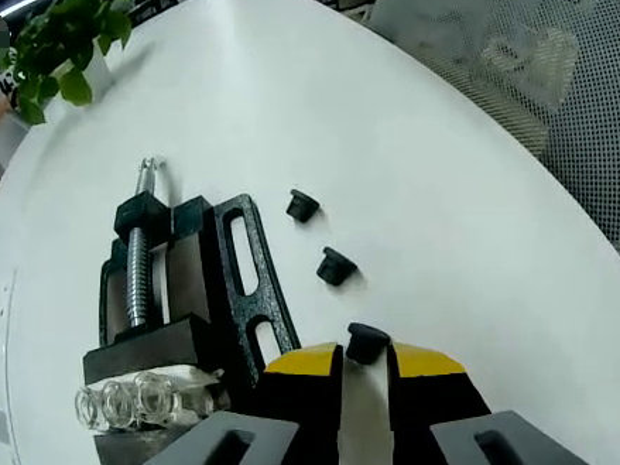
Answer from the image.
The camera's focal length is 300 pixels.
How much distance separates the camera from the vise at 201,272? A rough figure will do. Answer: 0.14 m.
Compute the norm of the vector from the spot at 465,146 to the vise at 201,272. A rough figure will do. Answer: 0.18 m.
Where along the depth axis is the spot at 441,137, counting from the camera? A rough figure will do. Answer: 0.19 m.
i need the depth for the table at 462,171
A rough figure will do. Answer: 0.17 m.
Quick check: how far is the spot at 441,137 from the table at 462,171? A rough figure will do. Answer: 0.03 m.
